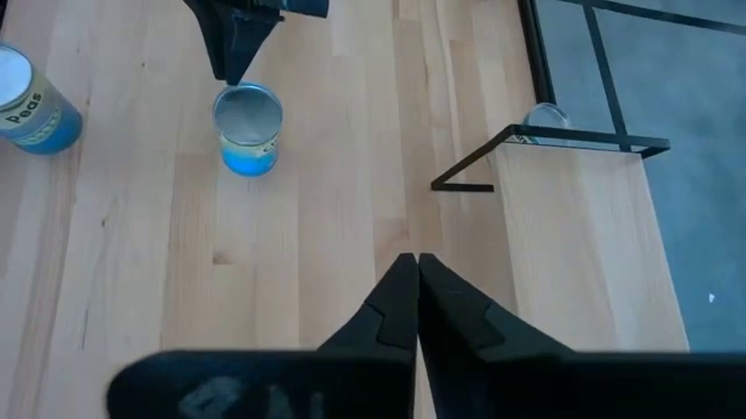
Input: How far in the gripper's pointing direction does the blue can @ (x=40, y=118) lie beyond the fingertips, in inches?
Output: 10.6
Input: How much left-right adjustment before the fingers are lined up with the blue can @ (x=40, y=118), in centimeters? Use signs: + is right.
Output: -32.9
